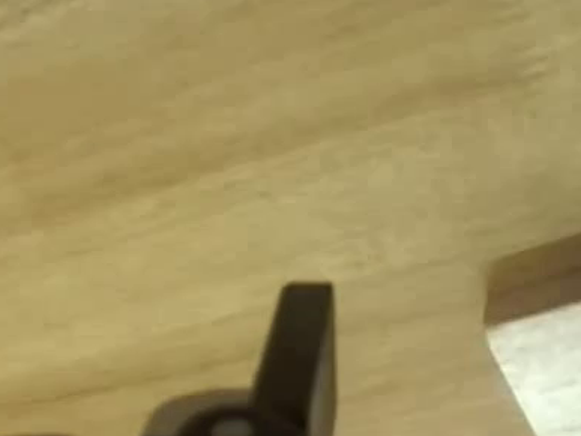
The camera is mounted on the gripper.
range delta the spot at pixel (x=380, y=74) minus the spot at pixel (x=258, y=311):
-0.040 m.
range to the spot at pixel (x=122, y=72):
0.236 m.
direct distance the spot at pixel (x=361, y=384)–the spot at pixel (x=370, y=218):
0.048 m.
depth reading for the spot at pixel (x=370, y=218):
0.242 m.
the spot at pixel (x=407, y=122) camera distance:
0.227 m.
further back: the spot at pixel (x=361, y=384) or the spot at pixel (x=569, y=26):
The spot at pixel (x=361, y=384).
